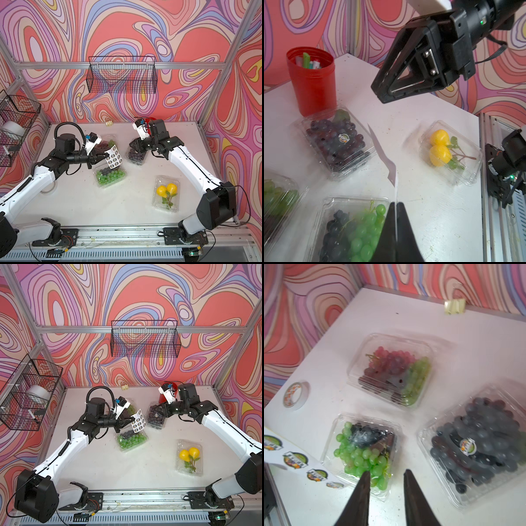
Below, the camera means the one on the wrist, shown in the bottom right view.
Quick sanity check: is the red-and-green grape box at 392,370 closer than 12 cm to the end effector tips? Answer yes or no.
no
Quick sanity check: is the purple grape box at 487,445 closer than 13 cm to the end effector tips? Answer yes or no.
no
